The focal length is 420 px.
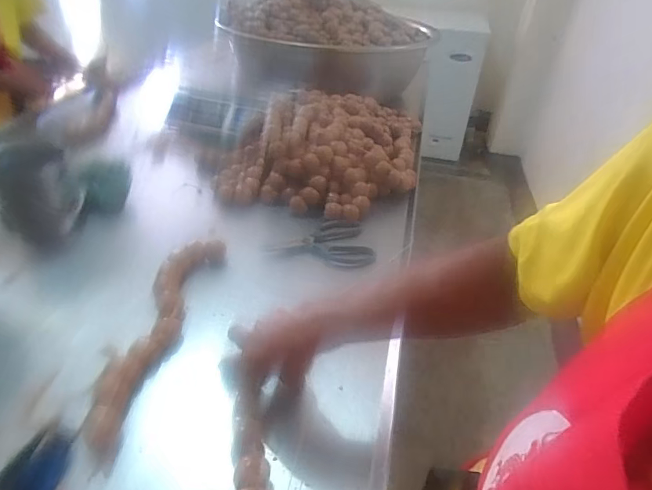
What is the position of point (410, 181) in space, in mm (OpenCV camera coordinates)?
(179, -135, 902)

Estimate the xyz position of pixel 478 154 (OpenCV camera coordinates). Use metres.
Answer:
(0.963, -0.568, 2.674)

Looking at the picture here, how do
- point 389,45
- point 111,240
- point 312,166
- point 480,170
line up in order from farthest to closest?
point 480,170 > point 389,45 > point 312,166 > point 111,240

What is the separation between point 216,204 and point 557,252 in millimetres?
660

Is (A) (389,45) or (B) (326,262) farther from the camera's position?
(A) (389,45)

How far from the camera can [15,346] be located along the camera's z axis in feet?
1.946

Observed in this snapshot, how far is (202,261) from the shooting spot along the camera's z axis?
0.678 meters

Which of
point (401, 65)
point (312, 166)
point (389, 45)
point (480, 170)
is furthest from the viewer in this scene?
point (480, 170)

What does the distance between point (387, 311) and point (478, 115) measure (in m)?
2.538

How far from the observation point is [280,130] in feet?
2.846

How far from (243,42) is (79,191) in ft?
2.171

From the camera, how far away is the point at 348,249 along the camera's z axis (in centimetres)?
74.3

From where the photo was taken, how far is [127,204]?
814 mm

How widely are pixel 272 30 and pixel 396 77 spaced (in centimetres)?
42.6

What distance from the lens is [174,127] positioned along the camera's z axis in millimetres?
1074

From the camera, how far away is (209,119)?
1066mm

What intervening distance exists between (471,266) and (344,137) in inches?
22.02

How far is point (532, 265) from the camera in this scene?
1.111 ft

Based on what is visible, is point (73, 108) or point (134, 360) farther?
point (73, 108)

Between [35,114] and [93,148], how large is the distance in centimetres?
15.5

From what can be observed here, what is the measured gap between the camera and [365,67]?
1.256 metres

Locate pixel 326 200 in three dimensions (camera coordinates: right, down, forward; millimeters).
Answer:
(2, -86, 824)

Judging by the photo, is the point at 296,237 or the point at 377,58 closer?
the point at 296,237
